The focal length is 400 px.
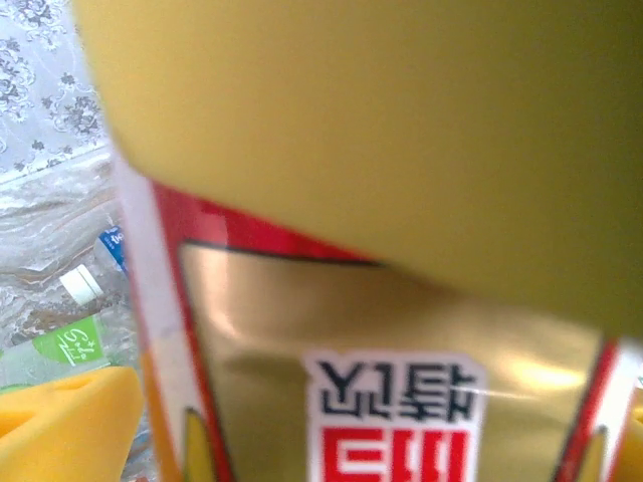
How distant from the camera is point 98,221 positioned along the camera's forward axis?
416 mm

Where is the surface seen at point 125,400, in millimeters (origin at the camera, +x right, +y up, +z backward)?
(-45, -36, -88)

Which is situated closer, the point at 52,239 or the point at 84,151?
the point at 52,239

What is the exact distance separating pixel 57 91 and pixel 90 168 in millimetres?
86

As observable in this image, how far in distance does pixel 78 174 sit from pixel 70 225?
0.077 m

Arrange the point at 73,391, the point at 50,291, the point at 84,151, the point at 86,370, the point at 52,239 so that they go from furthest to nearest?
the point at 84,151 > the point at 52,239 > the point at 50,291 > the point at 86,370 > the point at 73,391

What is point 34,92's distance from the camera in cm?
41.4

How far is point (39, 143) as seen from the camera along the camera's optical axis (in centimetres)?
44.9

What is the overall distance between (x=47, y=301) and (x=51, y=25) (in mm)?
271

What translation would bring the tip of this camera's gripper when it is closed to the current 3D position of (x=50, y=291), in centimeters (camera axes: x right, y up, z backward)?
(-25.7, -1.2, -26.9)

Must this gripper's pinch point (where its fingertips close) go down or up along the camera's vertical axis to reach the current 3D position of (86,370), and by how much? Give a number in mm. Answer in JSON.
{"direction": "down", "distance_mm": 55}

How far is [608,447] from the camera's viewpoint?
0.067 m

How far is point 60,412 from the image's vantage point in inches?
2.70

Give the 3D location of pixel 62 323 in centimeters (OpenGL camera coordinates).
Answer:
(-23.4, -7.3, -34.7)

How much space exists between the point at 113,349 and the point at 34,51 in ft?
1.049

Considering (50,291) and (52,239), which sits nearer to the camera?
(50,291)

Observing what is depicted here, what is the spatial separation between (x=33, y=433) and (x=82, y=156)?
1.619 feet

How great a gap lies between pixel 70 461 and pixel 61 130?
1.631 ft

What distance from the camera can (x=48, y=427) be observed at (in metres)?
0.065

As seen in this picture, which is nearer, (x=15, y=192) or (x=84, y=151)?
(x=15, y=192)

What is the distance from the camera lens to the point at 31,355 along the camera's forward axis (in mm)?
272

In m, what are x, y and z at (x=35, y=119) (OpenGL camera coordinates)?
(-0.322, 0.135, -0.431)

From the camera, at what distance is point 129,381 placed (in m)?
0.090

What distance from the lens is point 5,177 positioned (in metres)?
0.439

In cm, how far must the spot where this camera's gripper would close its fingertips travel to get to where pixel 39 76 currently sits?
48.2

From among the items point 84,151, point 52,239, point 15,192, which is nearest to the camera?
point 52,239
